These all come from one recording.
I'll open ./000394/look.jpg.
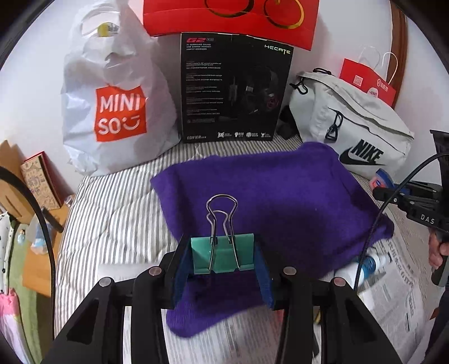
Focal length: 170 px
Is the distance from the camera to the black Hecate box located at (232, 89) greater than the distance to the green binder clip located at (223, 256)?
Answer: Yes.
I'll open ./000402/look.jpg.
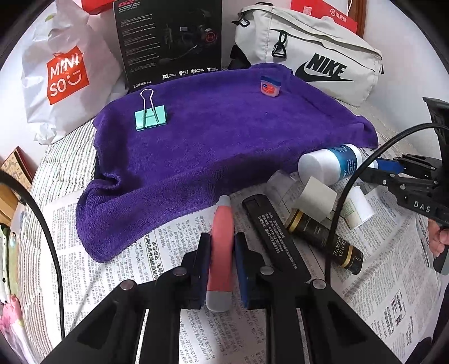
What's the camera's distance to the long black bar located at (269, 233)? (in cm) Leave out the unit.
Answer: 11.9
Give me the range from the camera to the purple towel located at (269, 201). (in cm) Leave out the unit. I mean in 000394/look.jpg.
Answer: 25.5
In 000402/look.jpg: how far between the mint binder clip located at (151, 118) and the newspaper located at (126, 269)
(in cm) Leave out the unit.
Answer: 18.0
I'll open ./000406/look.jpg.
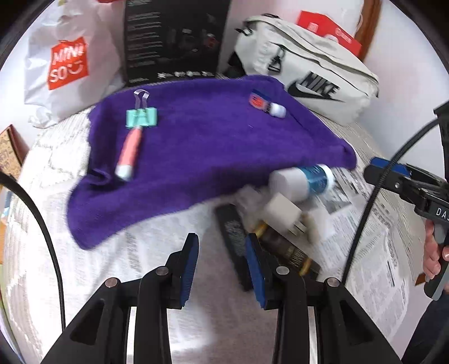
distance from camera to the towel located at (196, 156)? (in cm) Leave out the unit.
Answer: 19.2
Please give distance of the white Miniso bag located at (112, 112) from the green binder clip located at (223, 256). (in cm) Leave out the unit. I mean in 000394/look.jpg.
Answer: 23.8
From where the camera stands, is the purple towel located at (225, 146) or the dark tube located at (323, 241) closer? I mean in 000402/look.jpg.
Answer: dark tube
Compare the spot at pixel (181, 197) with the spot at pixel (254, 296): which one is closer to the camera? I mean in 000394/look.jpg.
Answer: spot at pixel (254, 296)
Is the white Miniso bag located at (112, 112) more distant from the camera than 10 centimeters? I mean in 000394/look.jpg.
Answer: Yes.
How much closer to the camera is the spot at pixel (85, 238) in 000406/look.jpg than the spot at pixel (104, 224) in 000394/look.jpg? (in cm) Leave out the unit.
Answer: 10.0
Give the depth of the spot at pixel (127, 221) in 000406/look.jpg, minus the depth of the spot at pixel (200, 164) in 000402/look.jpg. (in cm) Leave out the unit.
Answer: -2.7
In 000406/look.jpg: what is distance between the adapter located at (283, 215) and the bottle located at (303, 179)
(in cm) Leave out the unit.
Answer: 4.6
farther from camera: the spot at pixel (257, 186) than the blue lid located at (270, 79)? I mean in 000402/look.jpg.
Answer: No.
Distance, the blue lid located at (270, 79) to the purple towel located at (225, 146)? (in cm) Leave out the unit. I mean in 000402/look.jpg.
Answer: 16.2
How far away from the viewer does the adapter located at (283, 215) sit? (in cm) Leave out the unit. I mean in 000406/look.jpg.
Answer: 14.3
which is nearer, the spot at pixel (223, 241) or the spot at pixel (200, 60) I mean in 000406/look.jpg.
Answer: spot at pixel (223, 241)
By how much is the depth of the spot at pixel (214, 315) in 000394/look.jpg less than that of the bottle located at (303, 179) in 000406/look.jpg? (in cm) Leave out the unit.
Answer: 2.4
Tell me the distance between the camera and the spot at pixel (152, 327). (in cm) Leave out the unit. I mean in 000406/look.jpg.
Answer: 4.2
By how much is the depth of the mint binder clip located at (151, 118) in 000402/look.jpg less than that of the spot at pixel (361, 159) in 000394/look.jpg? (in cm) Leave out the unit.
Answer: 9.8
